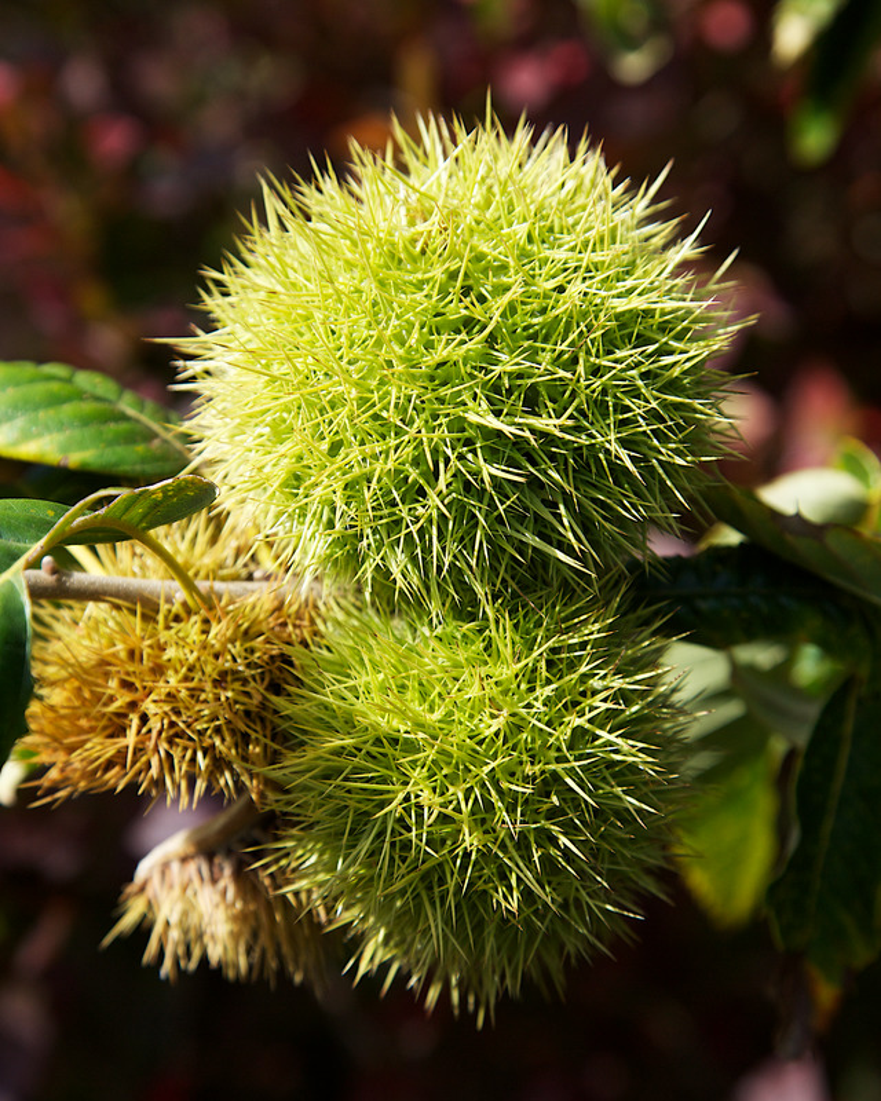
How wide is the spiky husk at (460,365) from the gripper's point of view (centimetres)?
Somewhere near 6.5cm.

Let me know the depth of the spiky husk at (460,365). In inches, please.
About 5.9in from the camera.

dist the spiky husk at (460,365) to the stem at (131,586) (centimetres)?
That's roughly 5.1cm.

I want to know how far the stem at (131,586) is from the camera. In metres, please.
Its depth is about 0.160m.

